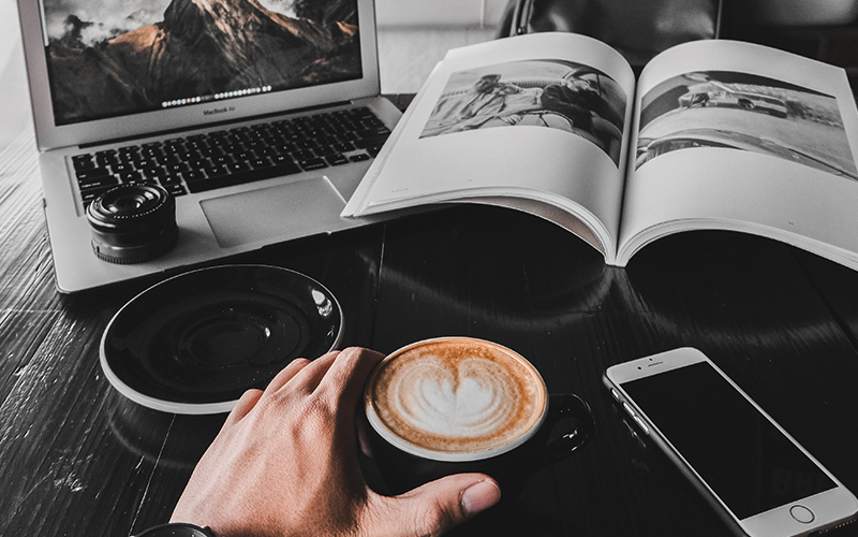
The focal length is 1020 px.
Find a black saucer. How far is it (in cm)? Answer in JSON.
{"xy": [217, 336], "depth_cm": 60.6}
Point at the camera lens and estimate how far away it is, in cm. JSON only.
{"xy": [132, 223], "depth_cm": 65.5}
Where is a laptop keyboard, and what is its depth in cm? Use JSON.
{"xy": [235, 155], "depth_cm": 81.0}
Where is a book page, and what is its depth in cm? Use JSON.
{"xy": [513, 132], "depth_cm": 75.0}
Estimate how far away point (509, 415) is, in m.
0.488
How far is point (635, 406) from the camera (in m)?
0.561
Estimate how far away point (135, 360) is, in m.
0.581
